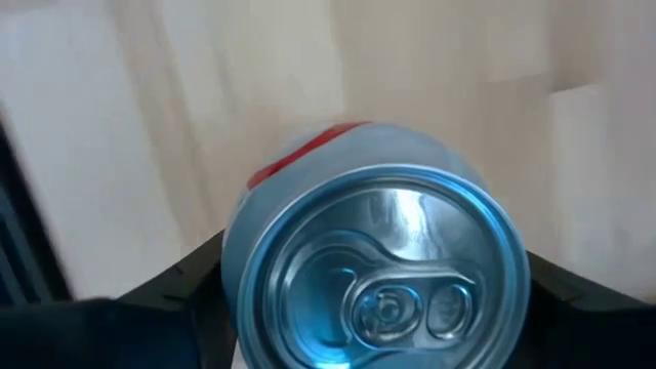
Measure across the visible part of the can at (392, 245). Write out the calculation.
True size ≈ 6.4 cm
Edges: (224, 245), (522, 245)
Size in pixels = 522 - 224 = 298 px
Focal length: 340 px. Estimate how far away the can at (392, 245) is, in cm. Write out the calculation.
Depth = focal length · true size / size in pixels = 340 · 6.4 / 298 = 7.3 cm
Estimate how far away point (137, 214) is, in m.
0.193
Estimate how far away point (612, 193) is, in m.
0.227
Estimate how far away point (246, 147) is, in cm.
19.4
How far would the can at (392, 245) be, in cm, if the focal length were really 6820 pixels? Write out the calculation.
Depth = focal length · true size / size in pixels = 6820 · 6.4 / 298 = 146.5 cm
